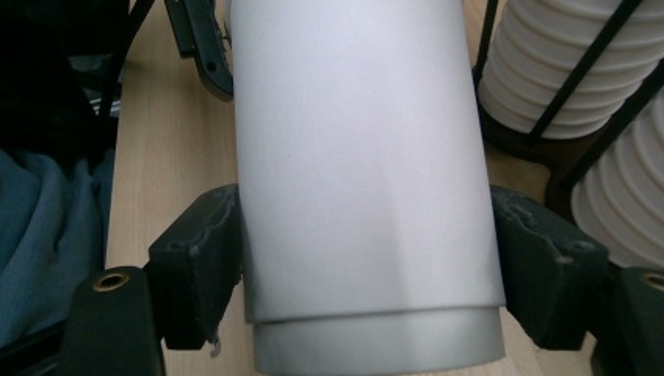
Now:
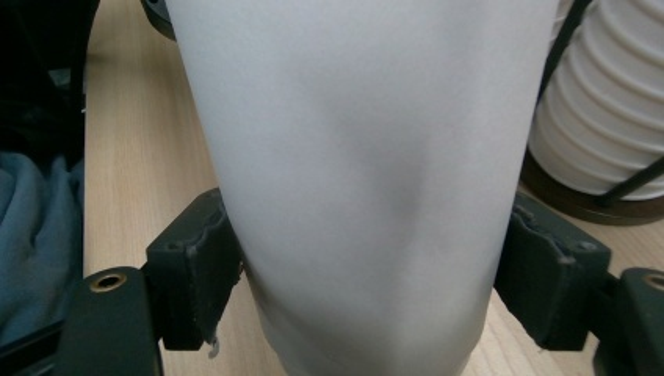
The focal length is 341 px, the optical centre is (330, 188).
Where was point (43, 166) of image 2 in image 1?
[66, 169]
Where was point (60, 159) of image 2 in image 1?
[83, 162]
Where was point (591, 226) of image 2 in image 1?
hidden
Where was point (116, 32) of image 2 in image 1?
[155, 40]
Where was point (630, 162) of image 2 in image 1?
out of view
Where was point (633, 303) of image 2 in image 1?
on the gripper
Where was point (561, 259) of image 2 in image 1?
on the gripper
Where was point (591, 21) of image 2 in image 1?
out of view
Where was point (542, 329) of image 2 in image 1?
on the gripper
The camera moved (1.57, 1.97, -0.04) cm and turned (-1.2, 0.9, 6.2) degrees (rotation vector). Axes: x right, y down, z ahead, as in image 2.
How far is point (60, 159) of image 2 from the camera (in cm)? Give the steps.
Match in image 1: (83, 162)
Lens distortion: small
Corrected for the turn = (83, 162) rotated by (1.2, -0.9, -6.2) degrees = (73, 182)
Parallax in y = 182 − 159 = 23 px
Pixels from centre = 182 − 188 = -6 px
Depth = (focal length × move down − pixels from centre × move ahead) / parallax = (341 × 1.97 − (-6) × (-0.04)) / 23 = (671.77 − 0.24) / 23 = 671.53 / 23 = 29.2 cm
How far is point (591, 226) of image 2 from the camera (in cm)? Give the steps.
Match in image 1: hidden, so can't triangulate
Estimated depth ≈ 19.2 cm
